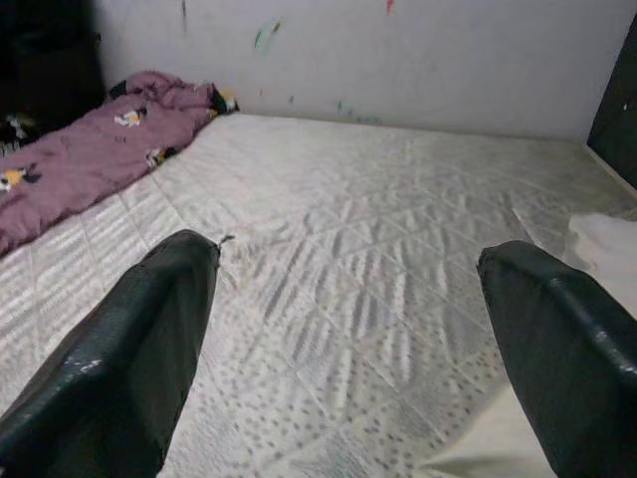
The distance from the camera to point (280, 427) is 474 mm.
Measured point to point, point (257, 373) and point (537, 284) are 508 mm apart.
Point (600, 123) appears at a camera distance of 1224 mm.
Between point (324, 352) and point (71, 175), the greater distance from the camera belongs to point (71, 175).
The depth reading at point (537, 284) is 76 mm.
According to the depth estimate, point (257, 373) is 538 mm from the camera.
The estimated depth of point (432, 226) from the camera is 867 mm.
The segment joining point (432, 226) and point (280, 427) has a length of 546 mm.
